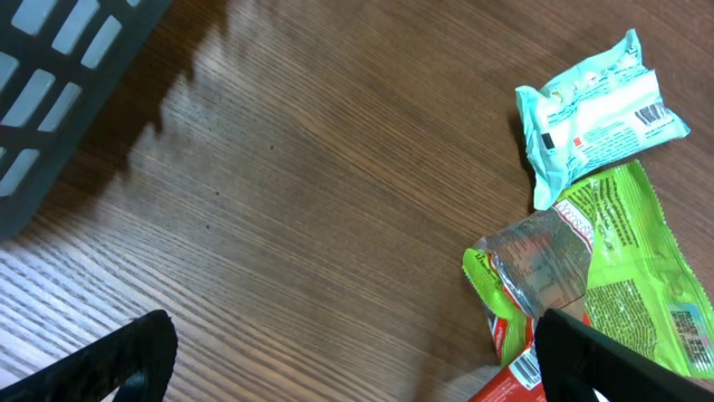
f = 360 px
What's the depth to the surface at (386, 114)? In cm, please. 24.4cm
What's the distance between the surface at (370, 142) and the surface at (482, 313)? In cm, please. 14.3cm
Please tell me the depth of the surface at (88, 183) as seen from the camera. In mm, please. 222mm
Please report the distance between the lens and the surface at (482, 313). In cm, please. 25.5cm
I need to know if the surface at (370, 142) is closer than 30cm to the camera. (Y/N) Y
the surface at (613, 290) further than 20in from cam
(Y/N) N
